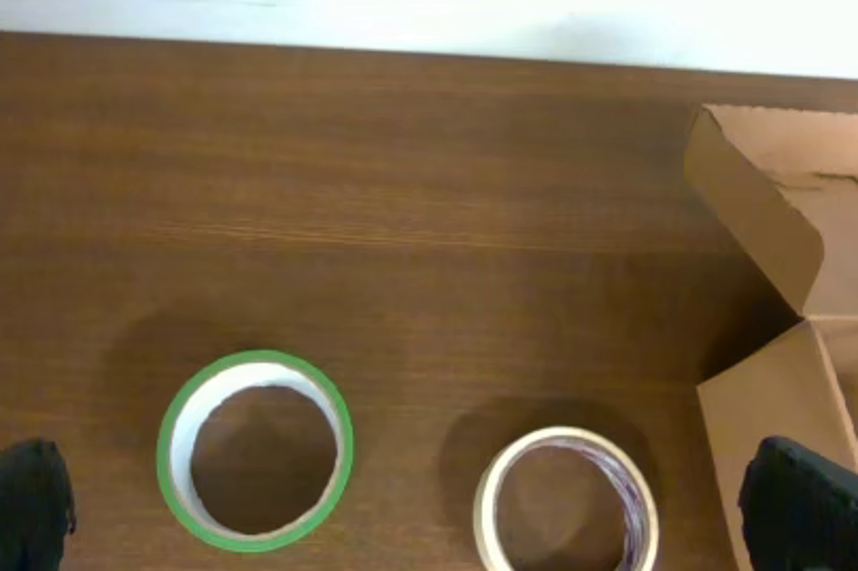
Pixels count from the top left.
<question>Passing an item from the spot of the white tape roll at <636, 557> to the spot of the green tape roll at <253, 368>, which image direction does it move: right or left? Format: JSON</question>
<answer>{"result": "left"}</answer>
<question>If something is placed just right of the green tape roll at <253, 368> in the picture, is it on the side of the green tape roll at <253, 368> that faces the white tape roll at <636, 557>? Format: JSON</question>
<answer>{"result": "yes"}</answer>
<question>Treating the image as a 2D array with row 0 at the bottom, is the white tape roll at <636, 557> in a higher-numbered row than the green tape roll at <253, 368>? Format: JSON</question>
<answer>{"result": "no"}</answer>
